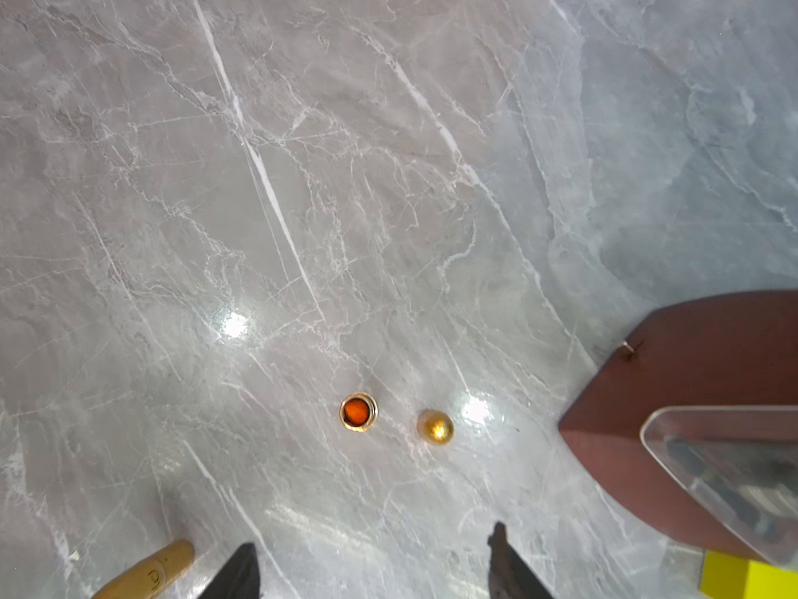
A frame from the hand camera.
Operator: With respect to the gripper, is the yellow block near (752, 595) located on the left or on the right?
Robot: Right.
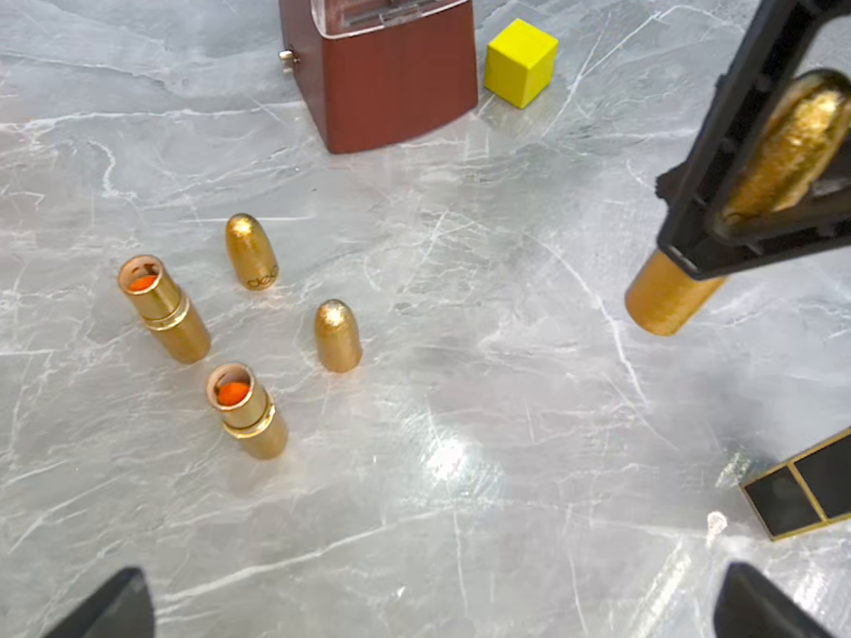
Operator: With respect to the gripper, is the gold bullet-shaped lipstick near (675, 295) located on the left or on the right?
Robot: Right.
